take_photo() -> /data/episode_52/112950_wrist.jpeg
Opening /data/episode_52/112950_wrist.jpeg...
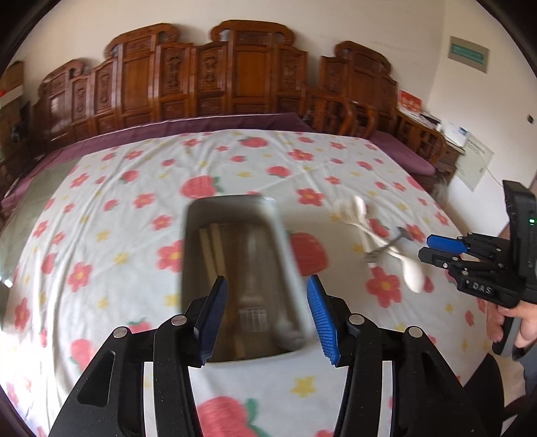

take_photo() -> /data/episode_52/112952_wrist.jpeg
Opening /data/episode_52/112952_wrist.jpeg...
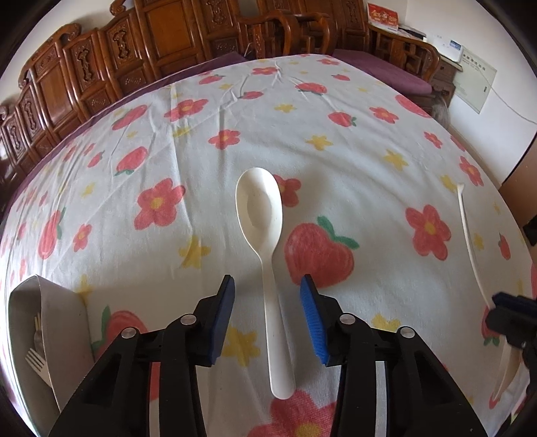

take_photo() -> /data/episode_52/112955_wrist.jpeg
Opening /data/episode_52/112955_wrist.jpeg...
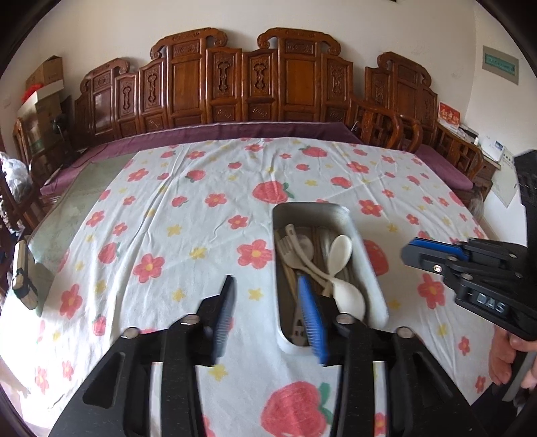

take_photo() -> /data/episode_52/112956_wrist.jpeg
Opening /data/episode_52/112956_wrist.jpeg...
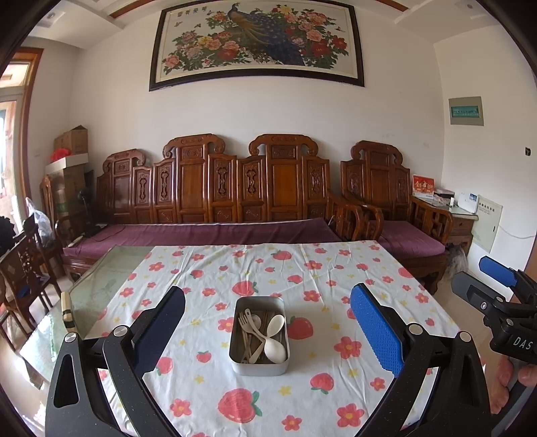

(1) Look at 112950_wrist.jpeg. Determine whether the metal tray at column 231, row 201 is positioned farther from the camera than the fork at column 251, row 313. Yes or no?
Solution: yes
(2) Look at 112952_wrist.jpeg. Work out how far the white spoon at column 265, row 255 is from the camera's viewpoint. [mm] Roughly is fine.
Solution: 135mm
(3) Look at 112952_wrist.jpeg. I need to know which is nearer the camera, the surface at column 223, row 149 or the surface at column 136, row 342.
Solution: the surface at column 136, row 342
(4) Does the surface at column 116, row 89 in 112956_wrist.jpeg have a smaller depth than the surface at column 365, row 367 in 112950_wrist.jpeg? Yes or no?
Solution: no
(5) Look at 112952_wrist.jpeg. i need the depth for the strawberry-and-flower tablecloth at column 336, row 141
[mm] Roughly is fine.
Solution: 194mm
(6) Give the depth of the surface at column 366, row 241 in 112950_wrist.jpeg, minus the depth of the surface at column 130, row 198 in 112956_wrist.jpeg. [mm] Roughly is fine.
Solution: -1164mm
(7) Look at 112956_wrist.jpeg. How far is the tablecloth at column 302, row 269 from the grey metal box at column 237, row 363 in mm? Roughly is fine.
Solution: 458mm
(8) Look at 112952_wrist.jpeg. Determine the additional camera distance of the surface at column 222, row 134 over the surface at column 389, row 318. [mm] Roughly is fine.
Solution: 97mm
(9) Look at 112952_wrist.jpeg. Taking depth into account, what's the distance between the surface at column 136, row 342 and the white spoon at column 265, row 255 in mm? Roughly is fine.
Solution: 95mm
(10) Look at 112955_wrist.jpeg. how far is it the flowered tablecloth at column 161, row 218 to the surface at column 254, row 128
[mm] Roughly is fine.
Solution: 851mm
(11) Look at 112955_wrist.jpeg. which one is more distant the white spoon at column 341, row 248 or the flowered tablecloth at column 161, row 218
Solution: the flowered tablecloth
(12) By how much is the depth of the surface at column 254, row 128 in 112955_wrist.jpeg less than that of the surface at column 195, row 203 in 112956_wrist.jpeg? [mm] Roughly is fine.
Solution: 487mm
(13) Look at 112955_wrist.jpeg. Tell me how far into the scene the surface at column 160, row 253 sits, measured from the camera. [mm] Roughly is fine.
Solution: 302mm
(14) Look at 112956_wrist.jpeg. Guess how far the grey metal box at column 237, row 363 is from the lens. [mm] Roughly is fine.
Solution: 328mm
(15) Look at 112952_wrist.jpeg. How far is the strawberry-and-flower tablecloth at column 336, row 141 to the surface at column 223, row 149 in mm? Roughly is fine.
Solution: 117mm
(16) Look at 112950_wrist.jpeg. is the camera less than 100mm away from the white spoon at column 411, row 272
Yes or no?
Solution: no
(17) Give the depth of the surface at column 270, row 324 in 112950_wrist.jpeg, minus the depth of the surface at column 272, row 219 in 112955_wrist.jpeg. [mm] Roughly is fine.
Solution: -63mm
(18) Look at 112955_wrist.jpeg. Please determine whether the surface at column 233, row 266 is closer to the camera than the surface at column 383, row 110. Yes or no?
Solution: yes
